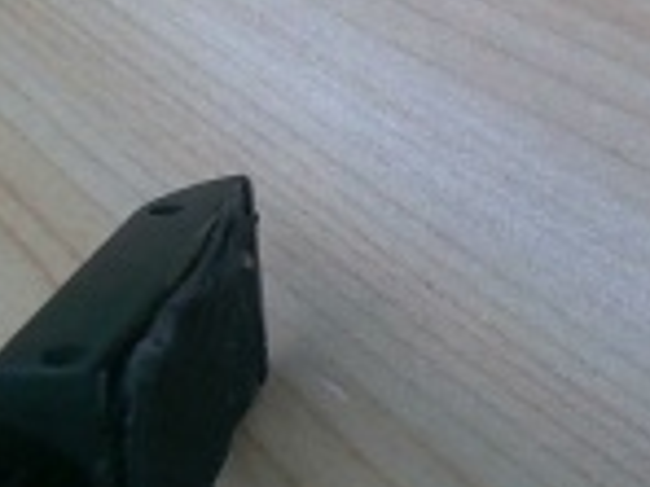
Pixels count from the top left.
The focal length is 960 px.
[request] Tell me the distance from the camera to pixel (x=529, y=155). Answer in cm.
[reply] 11.6
[request] Camera distance of pixel (x=191, y=125) in cm?
[reply] 12.6
[request] I'd like the distance from the camera to pixel (x=498, y=432). Answer in cm.
[reply] 10.3
[request] So how far away from us is pixel (x=76, y=155) in this picture in cm?
[reply] 12.6
[request] For this image, is pixel (x=120, y=10) less than 30 cm away from the camera?
[reply] yes
[request] Does the camera see pixel (x=415, y=212) from a shorter distance than pixel (x=10, y=462)?
[reply] no
[request] Estimate how far pixel (x=498, y=432) lies from pixel (x=415, y=212) in the physical scene. Answer in cm.
[reply] 2.8
